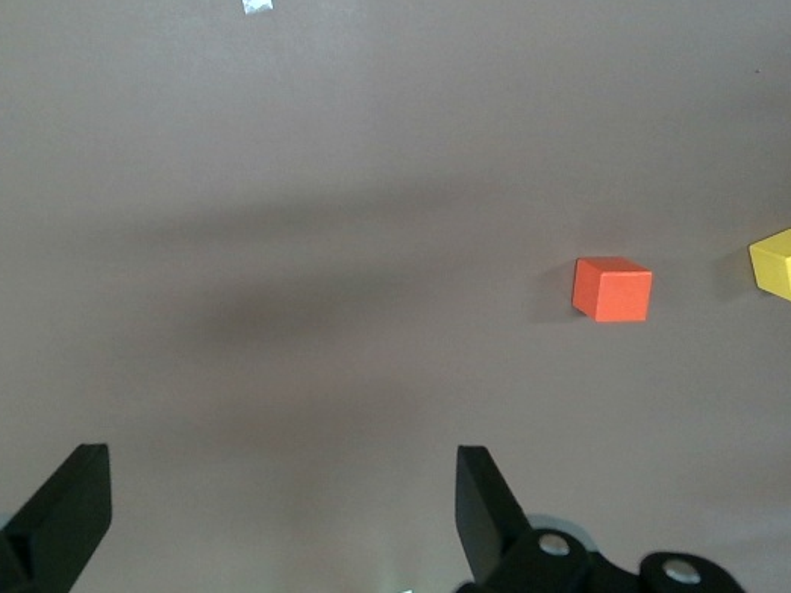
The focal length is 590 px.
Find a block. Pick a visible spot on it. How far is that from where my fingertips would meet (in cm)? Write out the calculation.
Where the fingertips would meet: at (286, 457), depth ≈ 16.4 cm
Block: at (612, 285), depth ≈ 53.6 cm
Ahead = object depth - fingertip depth = 53.6 - 16.4 = 37.2 cm
Right of the fingertips ≈ 27.6 cm
Down from the fingertips ≈ -1.6 cm
Straight-line distance = sqrt(ahead^2 + right^2 + down^2) = sqrt(37.2^2 + 27.6^2 + (-1.6)^2) = 46.3 cm
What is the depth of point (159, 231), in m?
0.542
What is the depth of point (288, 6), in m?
0.504
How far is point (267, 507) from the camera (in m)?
0.618
